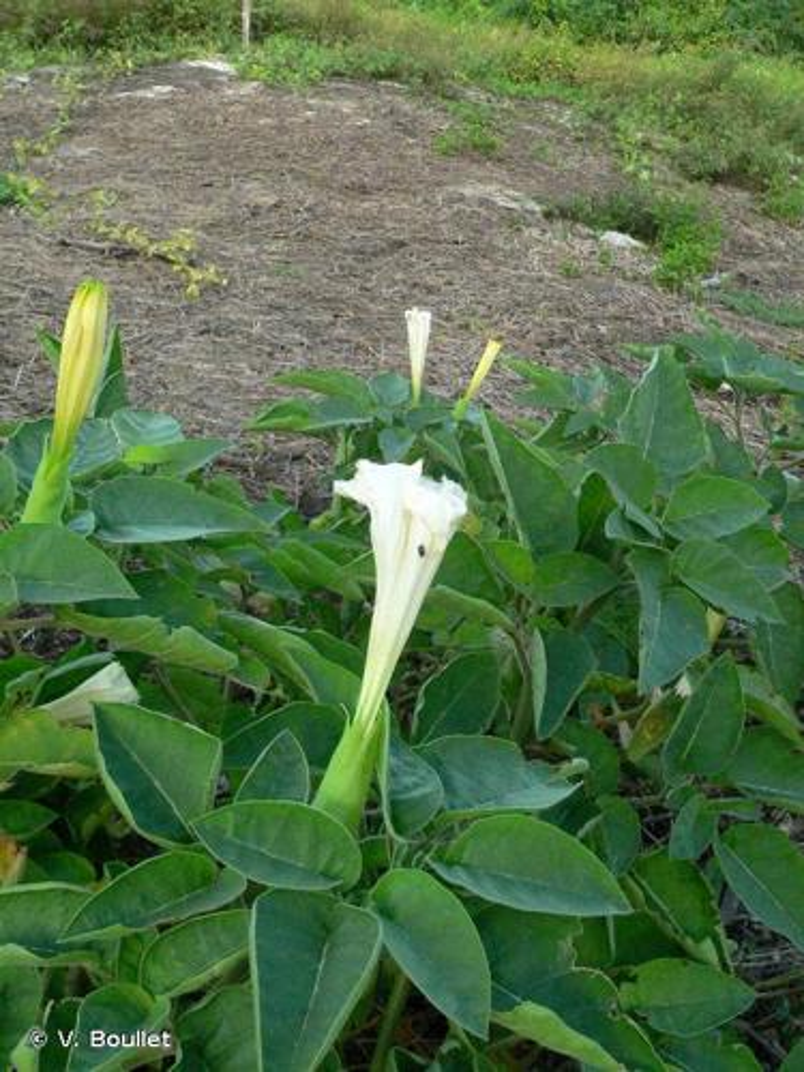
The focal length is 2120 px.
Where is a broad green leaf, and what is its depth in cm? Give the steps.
Pixel: (530, 869)
Edges: (449, 845), (627, 901)
Size in pixels = sqrt((627 - 449)^2 + (901 - 845)^2) = 187 px
Actual size: about 8.5 cm
Distance from the camera = focal length * actual size / size in pixels = 2120 * 8.5 / 187 = 96.4 cm
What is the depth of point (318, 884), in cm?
92.8
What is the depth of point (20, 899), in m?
0.975
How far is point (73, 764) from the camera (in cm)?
104.8
